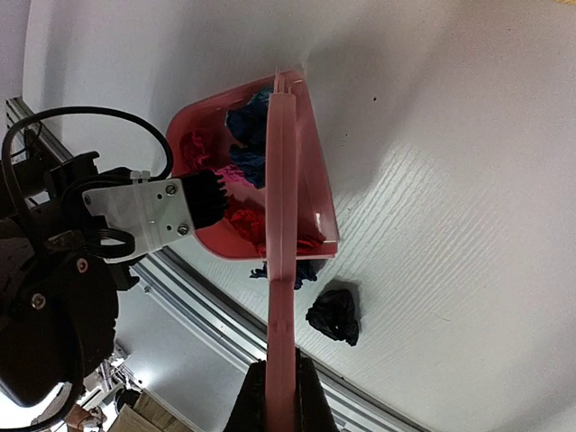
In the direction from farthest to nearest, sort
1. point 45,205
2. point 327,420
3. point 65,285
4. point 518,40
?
point 45,205 > point 518,40 > point 65,285 > point 327,420

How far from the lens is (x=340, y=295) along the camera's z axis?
257mm

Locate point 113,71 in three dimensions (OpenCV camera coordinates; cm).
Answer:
(-19.3, -16.1, 28.1)

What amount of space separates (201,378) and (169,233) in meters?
0.389

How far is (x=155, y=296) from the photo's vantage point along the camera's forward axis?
0.392 meters

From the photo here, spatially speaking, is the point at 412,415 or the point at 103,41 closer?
the point at 103,41

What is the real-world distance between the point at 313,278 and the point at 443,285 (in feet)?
0.358

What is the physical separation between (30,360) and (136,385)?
0.807 metres

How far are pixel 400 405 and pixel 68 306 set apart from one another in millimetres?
351

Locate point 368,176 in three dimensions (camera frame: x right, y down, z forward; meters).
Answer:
(0.057, -0.028, 0.215)

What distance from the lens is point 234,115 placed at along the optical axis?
0.223 metres

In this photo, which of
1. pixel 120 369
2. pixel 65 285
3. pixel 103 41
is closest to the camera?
pixel 65 285

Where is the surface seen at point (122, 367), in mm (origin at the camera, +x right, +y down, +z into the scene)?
(-434, 399, 667)

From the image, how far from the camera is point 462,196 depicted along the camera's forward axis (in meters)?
0.190

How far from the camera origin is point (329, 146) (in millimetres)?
219

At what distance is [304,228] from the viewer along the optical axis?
247mm

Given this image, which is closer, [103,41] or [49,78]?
[103,41]

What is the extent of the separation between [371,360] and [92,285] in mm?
273

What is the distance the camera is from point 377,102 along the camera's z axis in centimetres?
19.1

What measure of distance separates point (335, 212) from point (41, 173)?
1.517 ft

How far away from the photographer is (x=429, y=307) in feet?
0.772

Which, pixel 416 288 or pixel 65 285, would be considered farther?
pixel 416 288

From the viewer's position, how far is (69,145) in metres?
0.378
